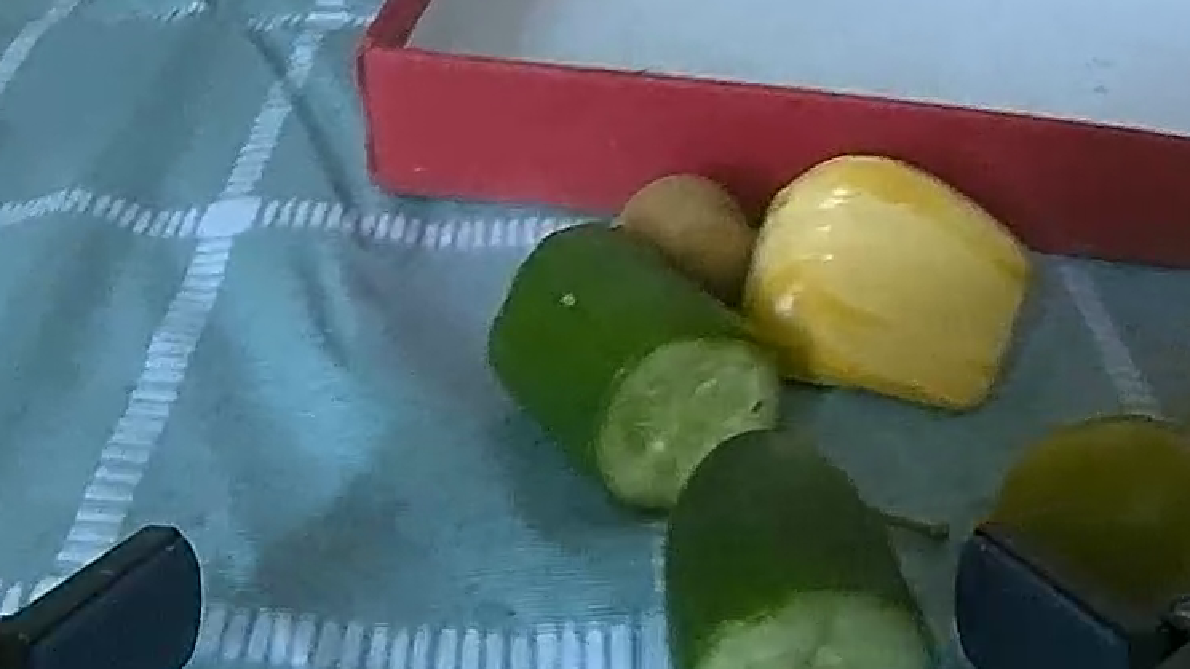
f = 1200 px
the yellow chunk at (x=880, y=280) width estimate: 4.8 centimeters
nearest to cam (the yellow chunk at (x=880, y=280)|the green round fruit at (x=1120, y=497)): the green round fruit
